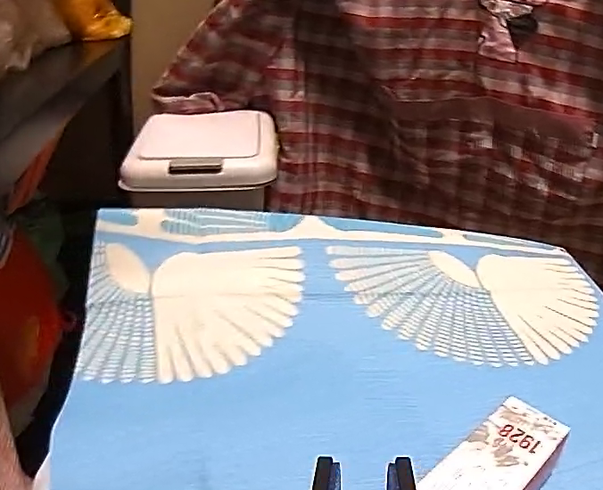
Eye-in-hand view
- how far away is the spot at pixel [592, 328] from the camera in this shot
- Estimated at 446 millimeters.
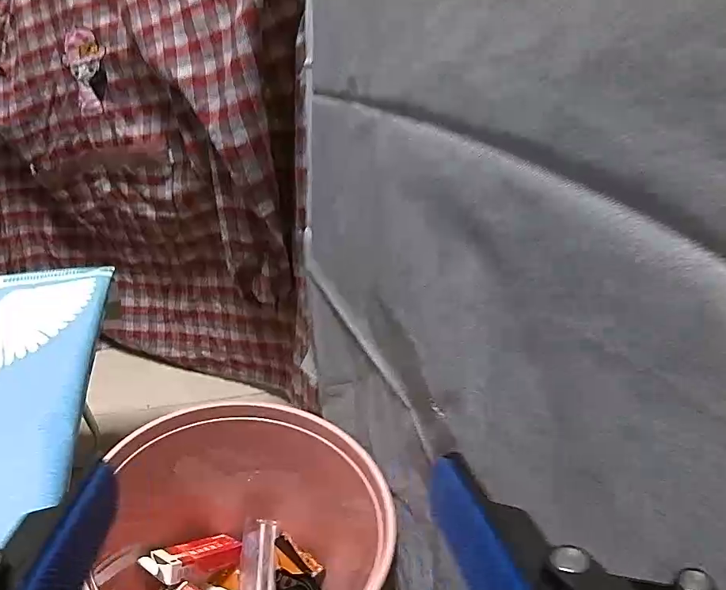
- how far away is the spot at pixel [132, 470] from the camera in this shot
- Estimated at 373 millimeters.
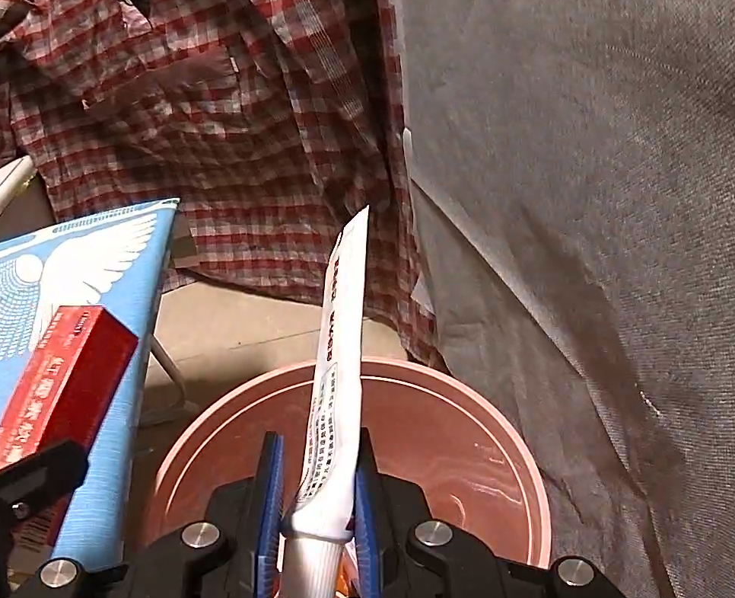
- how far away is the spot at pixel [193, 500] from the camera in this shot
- Estimated at 290 millimeters.
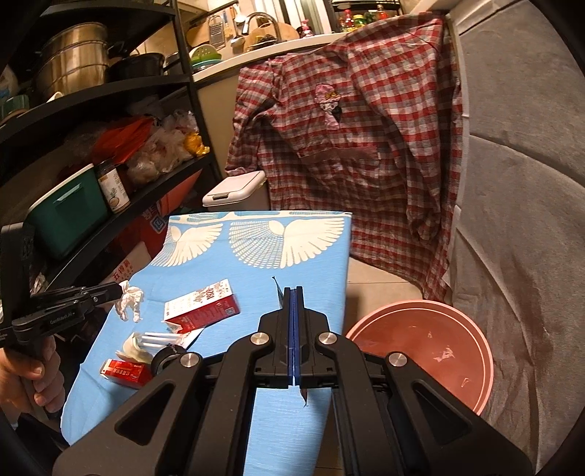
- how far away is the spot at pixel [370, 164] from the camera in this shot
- Estimated at 578 millimeters.
